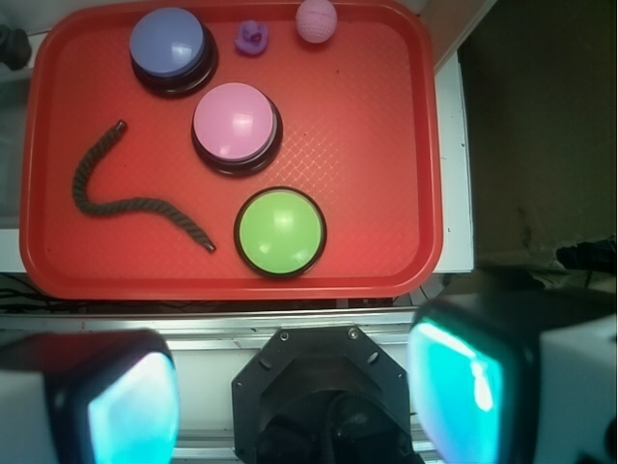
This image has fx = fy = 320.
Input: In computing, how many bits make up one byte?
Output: Eight bits
Input: Report the depth value at the point at column 356, row 363. (in cm) Digits only.
Output: 26.7
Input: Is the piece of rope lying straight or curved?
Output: Curved
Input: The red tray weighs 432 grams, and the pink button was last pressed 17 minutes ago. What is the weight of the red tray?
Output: 432 grams
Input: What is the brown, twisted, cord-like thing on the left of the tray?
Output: It is a short piece of rope.
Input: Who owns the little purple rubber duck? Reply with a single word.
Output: Unknown
